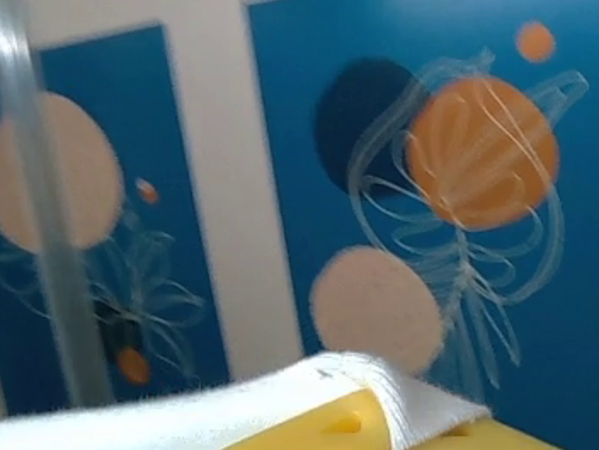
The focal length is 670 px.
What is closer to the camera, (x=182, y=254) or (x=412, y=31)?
(x=412, y=31)

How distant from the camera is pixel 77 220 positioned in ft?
3.410

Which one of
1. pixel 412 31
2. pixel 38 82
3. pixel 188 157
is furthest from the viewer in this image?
pixel 38 82

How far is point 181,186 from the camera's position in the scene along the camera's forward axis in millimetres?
913

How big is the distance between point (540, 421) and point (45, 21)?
83.3 centimetres

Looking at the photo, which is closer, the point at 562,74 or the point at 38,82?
the point at 562,74

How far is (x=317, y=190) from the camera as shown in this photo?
799 mm

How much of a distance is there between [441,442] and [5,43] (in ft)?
3.418

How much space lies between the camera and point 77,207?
1.031m

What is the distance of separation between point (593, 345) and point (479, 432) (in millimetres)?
659

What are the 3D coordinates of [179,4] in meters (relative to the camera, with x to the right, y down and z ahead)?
(-0.147, -0.273, 0.837)

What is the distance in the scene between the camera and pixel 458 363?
0.757m

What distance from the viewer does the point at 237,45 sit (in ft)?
2.648

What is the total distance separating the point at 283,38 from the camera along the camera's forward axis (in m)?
0.770

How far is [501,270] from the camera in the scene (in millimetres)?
699

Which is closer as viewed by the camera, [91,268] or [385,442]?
[385,442]

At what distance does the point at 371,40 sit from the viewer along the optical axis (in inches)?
28.01

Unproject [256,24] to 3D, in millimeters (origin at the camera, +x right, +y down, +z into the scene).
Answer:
(-50, -235, 785)

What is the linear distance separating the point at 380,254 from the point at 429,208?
0.285 ft

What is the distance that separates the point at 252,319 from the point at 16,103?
46.3 centimetres

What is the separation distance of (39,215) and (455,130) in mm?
645

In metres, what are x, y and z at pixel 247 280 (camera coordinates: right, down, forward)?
(-0.065, 0.071, 0.895)

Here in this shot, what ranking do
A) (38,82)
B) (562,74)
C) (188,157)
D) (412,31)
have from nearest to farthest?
(562,74), (412,31), (188,157), (38,82)
